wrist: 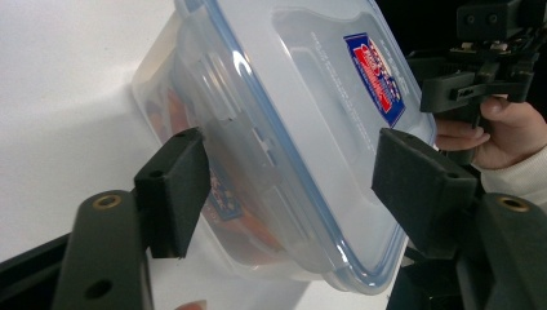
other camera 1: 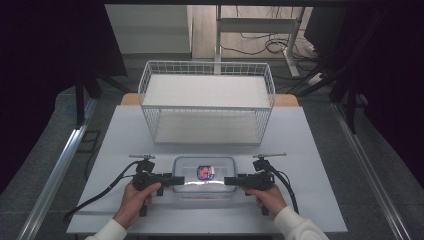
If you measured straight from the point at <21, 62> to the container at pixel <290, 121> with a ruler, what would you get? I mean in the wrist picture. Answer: Best guess: 102 mm.
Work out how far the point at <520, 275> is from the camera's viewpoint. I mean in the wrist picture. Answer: Looks like 47 mm.
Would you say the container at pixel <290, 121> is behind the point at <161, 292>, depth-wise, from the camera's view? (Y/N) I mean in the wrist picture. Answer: N.
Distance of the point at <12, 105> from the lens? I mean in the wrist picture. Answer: Maybe 95 mm.
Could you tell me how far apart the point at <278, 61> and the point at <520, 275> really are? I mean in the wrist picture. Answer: Around 73 mm.
